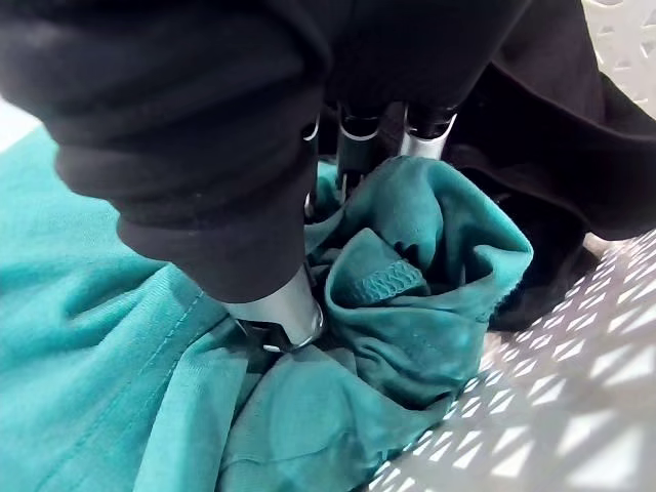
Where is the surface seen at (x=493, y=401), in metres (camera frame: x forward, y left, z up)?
(0.099, -0.056, -0.047)

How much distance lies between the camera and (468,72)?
3.00 inches

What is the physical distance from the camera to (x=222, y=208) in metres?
0.065

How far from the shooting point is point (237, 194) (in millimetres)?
63

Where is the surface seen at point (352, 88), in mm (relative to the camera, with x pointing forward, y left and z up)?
(78, -8, 42)

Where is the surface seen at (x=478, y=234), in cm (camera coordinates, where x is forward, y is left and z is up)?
(10.2, -5.2, 0.7)

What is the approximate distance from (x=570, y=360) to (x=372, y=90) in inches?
3.91

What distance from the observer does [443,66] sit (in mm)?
72

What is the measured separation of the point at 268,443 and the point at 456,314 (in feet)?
0.226

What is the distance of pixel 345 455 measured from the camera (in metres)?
0.099

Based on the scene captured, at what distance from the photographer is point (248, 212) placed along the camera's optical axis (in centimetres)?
6.7

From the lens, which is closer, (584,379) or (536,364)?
(584,379)

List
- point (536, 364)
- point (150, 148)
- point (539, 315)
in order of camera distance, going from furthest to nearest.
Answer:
point (539, 315) > point (536, 364) > point (150, 148)

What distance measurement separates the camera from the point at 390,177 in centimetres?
10.1

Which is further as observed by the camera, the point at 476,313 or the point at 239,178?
the point at 476,313

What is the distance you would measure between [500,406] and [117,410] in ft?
0.364

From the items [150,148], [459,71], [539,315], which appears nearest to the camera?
[150,148]

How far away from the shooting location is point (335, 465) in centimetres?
9.7

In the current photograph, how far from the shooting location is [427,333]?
0.099 metres

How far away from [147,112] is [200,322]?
0.216ft

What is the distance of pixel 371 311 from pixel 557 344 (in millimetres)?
66

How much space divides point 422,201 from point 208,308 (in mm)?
75

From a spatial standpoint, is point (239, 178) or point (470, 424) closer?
point (239, 178)
